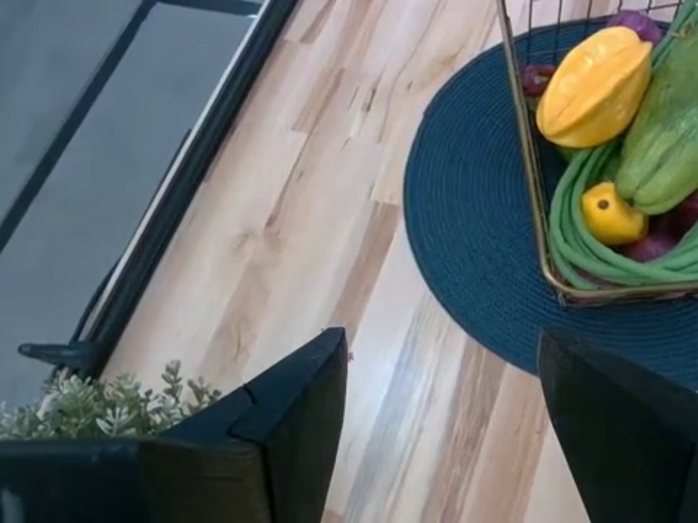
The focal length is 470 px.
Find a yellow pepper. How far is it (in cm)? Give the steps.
Position in the image: (596, 87)
Edges: (558, 66), (636, 111)
Size in pixels = sqrt((636 - 558)^2 + (111 - 66)^2) = 90 px
Actual size ≈ 6.9 cm
Depth = focal length * actual size / size in pixels = 470 * 6.9 / 90 = 36.0 cm
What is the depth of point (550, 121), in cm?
36.1
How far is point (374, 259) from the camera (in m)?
0.447
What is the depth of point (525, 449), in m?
0.369
